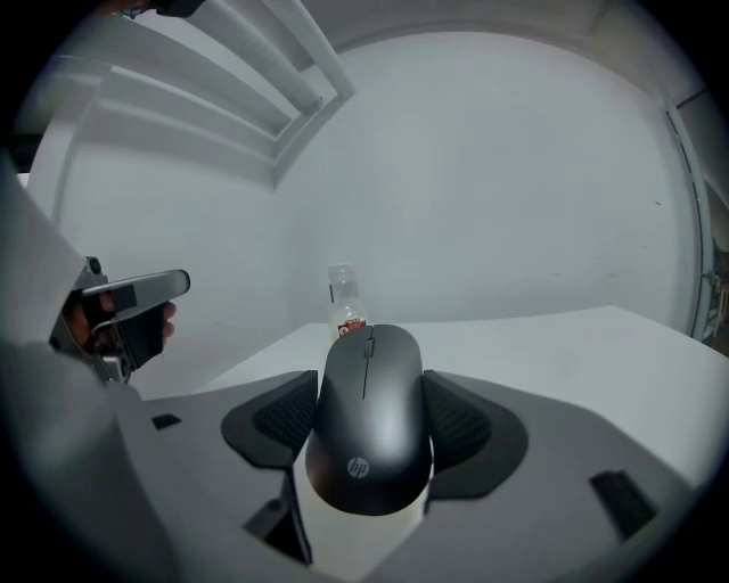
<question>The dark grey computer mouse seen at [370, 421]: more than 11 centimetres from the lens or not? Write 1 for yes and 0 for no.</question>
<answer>0</answer>
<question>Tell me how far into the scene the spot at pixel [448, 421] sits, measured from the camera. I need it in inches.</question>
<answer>2.4 inches</answer>
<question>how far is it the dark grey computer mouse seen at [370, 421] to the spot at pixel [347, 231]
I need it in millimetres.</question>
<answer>726 millimetres</answer>
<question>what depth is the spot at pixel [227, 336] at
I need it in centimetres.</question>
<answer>59.5 centimetres</answer>
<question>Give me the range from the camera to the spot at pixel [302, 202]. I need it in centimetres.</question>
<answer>77.1 centimetres</answer>
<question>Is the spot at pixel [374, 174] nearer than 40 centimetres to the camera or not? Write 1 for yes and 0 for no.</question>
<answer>0</answer>
